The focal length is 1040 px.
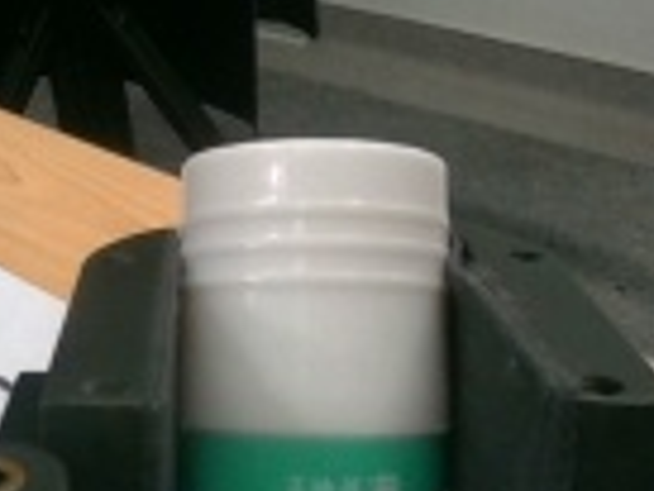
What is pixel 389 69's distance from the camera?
5.825 feet

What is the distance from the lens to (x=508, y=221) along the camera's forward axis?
4.719 ft

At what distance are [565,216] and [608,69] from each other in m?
0.312

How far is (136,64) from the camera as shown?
1406mm

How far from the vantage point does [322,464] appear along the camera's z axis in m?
0.077

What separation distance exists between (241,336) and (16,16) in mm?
1395

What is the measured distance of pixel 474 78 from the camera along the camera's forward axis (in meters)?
1.730

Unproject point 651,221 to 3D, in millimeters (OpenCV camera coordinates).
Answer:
(424, -31, 1422)

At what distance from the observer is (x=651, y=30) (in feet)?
5.166

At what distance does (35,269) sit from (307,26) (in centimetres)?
155.3

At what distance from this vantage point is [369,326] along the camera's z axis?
0.080 m

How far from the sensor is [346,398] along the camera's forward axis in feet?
0.257

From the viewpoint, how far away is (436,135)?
5.288ft

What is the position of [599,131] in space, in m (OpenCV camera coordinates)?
(0.399, -0.170, 1.594)

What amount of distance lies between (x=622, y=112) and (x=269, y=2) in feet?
2.147

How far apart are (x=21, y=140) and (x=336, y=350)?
0.431 meters

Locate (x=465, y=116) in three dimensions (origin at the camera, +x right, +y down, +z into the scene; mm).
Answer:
(210, -200, 1647)
